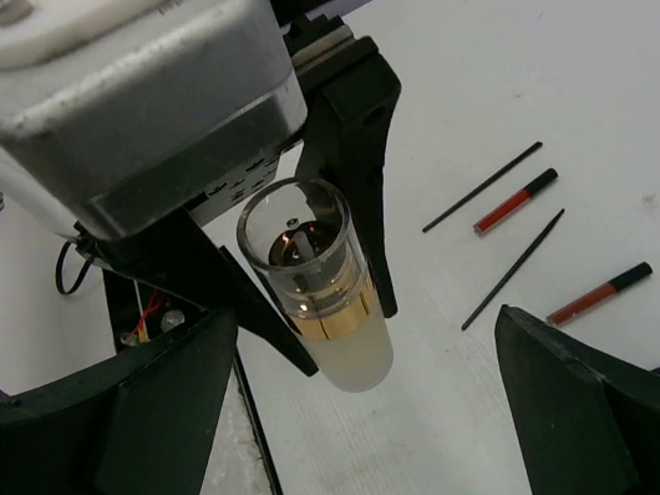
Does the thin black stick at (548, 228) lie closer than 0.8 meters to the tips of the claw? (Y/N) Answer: Y
